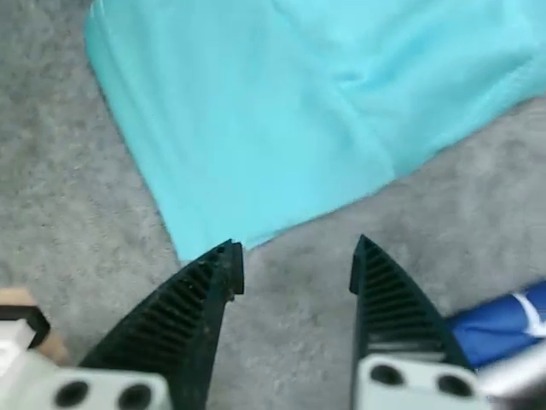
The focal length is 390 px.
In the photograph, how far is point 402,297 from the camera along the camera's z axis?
3.91 inches

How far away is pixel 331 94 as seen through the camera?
6.85 inches

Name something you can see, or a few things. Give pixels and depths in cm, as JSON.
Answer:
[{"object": "turquoise shirt", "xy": [265, 129], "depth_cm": 17.4}]

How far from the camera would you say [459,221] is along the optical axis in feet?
0.678

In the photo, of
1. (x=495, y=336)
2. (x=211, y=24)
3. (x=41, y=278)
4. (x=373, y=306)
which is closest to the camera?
(x=373, y=306)

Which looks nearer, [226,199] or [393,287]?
[393,287]

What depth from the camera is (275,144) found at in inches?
6.97

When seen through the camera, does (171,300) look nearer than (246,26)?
Yes

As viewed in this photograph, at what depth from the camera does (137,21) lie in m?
0.153

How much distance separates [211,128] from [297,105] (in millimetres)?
40

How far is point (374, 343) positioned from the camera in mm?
85

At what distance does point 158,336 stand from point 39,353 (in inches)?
5.42

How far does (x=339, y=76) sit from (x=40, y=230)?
14.8 centimetres

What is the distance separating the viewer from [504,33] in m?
0.179

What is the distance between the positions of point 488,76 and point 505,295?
126 mm

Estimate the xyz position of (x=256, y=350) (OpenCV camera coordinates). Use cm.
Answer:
(-0.6, 8.1, 21.0)

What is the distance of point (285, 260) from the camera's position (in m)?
0.196

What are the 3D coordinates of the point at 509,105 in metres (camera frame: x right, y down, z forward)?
(0.119, -0.046, 0.190)
